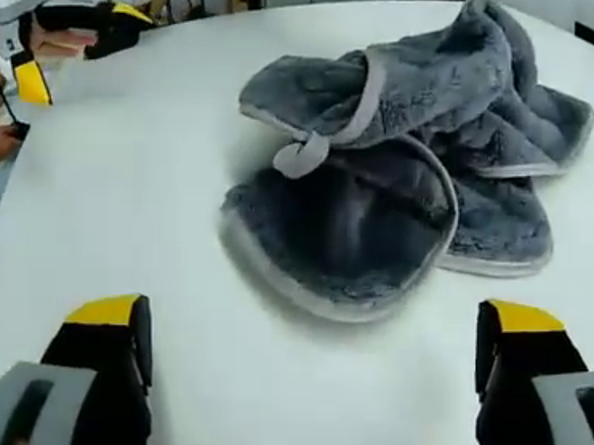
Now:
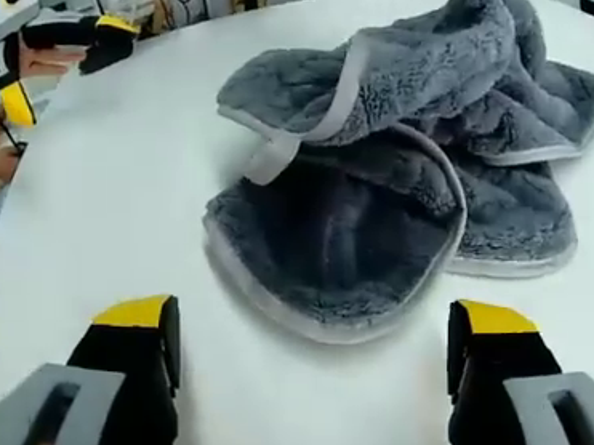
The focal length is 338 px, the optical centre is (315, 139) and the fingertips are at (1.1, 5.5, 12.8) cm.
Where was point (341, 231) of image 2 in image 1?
[349, 225]
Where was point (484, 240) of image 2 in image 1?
[472, 241]
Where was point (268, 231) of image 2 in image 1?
[283, 221]
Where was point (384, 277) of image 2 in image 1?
[385, 267]
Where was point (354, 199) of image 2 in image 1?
[361, 198]
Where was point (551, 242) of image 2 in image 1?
[530, 247]
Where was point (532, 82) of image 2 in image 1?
[522, 104]
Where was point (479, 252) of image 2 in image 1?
[467, 251]
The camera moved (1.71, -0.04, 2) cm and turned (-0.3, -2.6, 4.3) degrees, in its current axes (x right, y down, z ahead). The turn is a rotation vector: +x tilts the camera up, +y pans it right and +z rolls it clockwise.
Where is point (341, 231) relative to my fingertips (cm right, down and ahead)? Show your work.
Match in image 1: (349, 225)
Lens distortion: small
Corrected for the turn = (349, 225) rotated by (0.3, 2.6, -4.3) degrees = (371, 220)
Shift in x = 371 - 341 = 30 px
Pixels from centre = 371 - 315 = 56 px
Depth = (focal length * move right - pixels from centre * move ahead) / shift = (338 * 1.71 - 56 * 2) / 30 = (577.98 - 112) / 30 = 465.98 / 30 = 15.5 cm
Right of the camera = (x - centre x) * depth / focal length = (341 - 315) * 15.5 / 338 = 1.2 cm
Down from the camera = (y - centre y) * depth / focal length = (231 - 139) * 15.5 / 338 = 4.2 cm
Offset = (right, down, depth) - fingertips = (1.2, 4.2, 15.5) - (1.1, 5.5, 12.8) = (0.1, -1.3, 2.7) cm
Is that point where the fingertips would close? no
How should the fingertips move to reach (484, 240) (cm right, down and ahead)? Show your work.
Match in image 1: (472, 241)
Lens distortion: significant, but it mostly cancels in the depth
Corrected for the turn = (472, 241) rotated by (0.3, 2.6, -4.3) degrees = (498, 229)
Shift in x = 498 - 484 = 14 px
Pixels from centre = 498 - 315 = 183 px
Depth = (focal length * move right - pixels from centre * move ahead) / shift = (338 * 1.71 - 183 * 2) / 14 = (577.98 - 366) / 14 = 211.98 / 14 = 15.1 cm
Right of the camera ~ 8.6 cm
Down from the camera ~ 5.1 cm
Offset = (right, down, depth) - fingertips = (8.6, 5.1, 15.1) - (1.1, 5.5, 12.8) = (7.5, -0.4, 2.3) cm
Is that point where the fingertips would close? no
